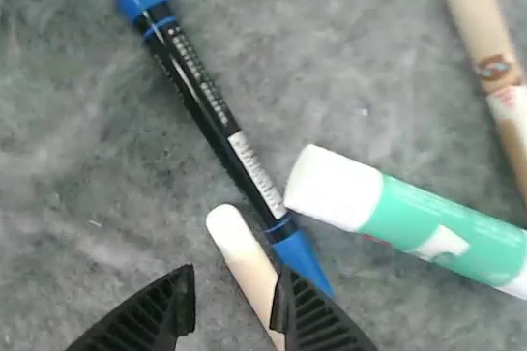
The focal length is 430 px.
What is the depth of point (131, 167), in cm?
13.7
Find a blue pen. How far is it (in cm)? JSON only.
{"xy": [213, 102], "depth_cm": 12.8}
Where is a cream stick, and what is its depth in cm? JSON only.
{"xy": [238, 244], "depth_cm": 13.6}
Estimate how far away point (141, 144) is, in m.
0.14
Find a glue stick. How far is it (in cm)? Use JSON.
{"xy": [406, 219], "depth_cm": 12.4}
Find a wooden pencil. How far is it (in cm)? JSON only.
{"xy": [492, 66], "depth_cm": 12.8}
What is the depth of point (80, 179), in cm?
13.6
